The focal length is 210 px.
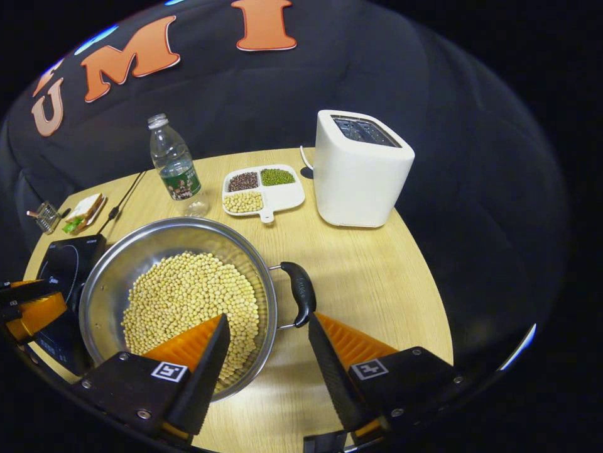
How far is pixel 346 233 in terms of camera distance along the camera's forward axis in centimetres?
29.3

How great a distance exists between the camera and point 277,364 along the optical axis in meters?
0.16

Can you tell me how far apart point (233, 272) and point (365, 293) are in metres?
0.16

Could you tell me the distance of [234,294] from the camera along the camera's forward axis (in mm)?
214

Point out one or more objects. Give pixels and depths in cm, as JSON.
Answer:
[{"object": "white toaster", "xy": [359, 170], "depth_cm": 23.7}]

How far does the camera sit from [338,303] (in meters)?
0.21

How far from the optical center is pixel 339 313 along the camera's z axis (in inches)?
8.10

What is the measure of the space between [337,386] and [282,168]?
1.332 feet

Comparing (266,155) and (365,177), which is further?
(266,155)

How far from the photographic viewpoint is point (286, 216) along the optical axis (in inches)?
12.37

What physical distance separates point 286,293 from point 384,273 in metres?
0.13

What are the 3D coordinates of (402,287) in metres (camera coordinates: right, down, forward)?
(0.133, 0.081, 0.230)

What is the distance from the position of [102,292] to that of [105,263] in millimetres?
45

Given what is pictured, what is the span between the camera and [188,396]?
0.136ft

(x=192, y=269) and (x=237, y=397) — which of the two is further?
(x=192, y=269)

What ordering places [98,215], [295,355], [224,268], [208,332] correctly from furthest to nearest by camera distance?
[98,215] → [224,268] → [295,355] → [208,332]

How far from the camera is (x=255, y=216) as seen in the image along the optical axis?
31.5 cm

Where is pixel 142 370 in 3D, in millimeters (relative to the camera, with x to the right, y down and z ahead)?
(-60, 65, 43)
